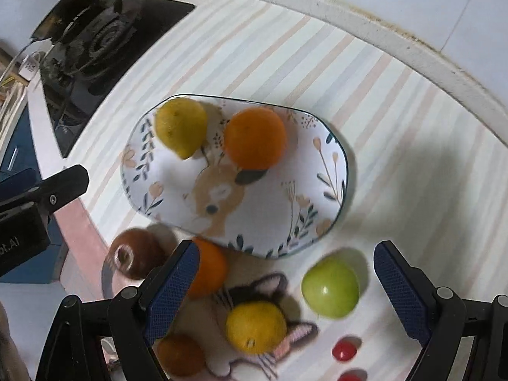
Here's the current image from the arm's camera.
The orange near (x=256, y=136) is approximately 61 mm in width.
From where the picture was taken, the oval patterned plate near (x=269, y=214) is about 246 mm away.
